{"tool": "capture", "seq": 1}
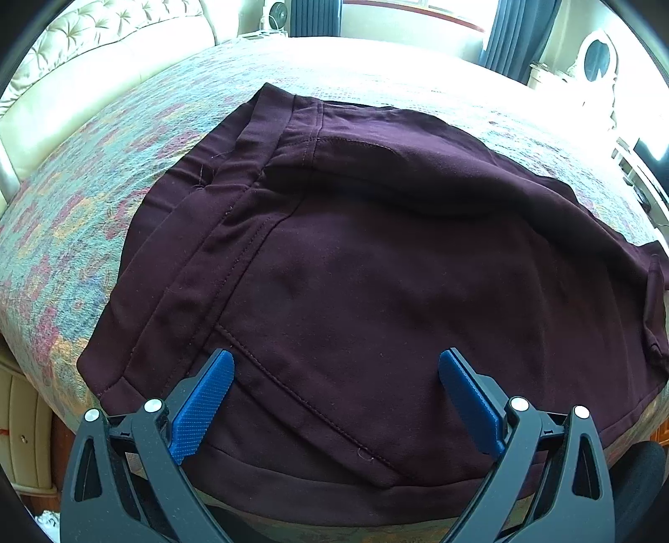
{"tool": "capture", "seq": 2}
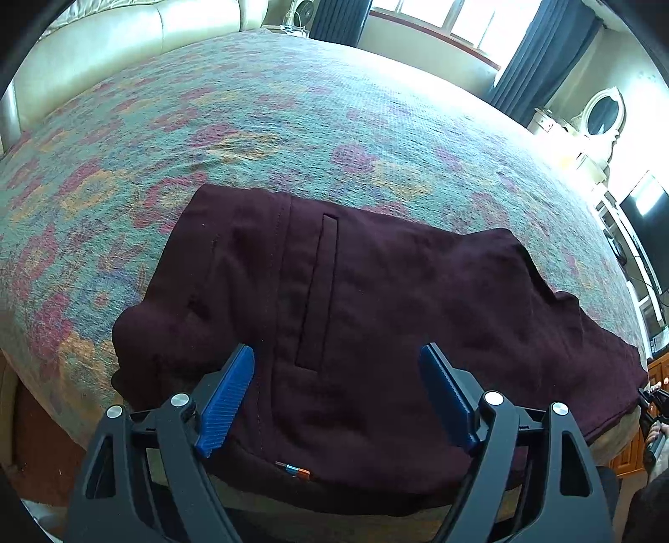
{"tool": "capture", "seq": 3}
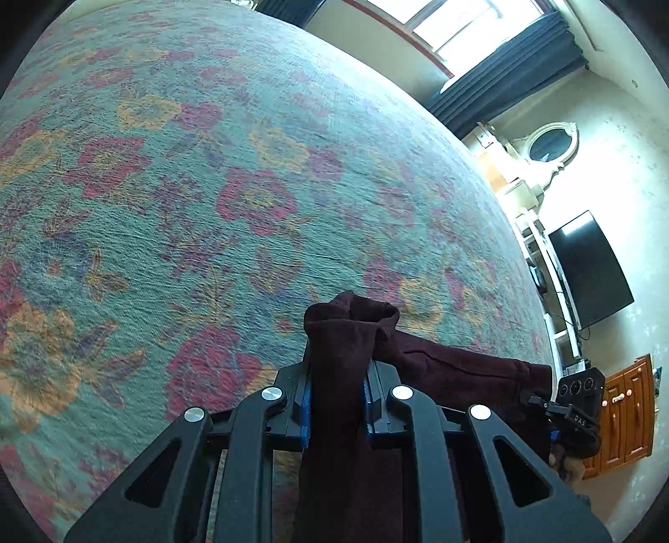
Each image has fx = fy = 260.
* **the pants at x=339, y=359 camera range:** 10 cm
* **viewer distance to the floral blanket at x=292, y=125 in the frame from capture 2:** 28 cm
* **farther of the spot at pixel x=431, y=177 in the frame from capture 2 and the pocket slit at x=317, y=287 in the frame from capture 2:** The spot at pixel x=431, y=177 in the frame from capture 2
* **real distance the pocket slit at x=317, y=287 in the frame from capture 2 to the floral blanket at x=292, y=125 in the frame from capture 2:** 25 cm
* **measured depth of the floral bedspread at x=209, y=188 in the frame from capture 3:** 17 cm
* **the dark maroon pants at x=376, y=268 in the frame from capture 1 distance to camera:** 13 cm
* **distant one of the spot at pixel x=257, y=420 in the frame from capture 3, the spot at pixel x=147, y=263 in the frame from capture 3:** The spot at pixel x=147, y=263 in the frame from capture 3
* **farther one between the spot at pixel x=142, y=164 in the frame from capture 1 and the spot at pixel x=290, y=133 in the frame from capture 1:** The spot at pixel x=142, y=164 in the frame from capture 1
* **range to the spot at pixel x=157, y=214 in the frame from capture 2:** 17 cm
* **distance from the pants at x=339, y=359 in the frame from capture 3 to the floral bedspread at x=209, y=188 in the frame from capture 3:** 15 cm
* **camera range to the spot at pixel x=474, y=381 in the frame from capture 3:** 20 cm
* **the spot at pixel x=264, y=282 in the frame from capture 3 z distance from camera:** 16 cm
